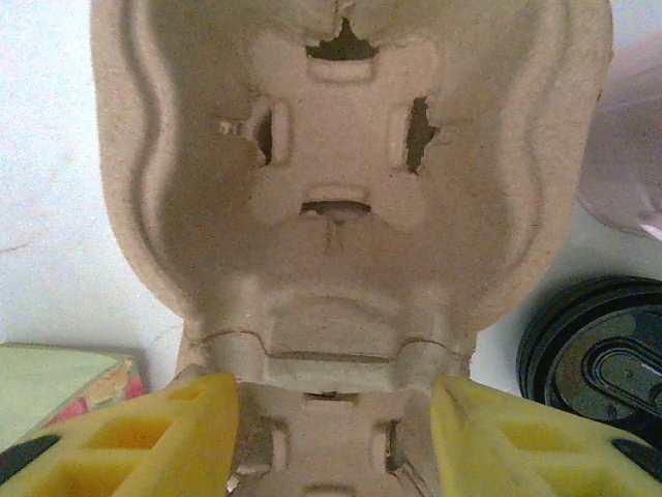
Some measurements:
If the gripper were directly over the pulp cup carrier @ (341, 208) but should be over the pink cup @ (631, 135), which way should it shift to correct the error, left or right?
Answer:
Right
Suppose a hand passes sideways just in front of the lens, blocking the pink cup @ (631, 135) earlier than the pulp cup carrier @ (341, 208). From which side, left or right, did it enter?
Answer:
Right
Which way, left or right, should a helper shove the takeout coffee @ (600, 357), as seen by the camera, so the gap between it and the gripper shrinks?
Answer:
Left
